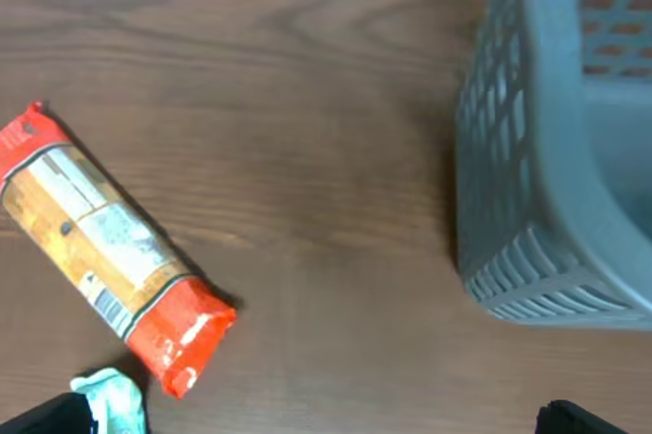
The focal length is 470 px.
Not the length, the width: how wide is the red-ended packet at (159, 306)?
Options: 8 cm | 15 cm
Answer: 8 cm
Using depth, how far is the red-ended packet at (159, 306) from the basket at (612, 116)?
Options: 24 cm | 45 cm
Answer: 45 cm
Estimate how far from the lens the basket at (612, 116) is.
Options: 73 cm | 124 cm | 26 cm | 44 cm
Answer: 44 cm
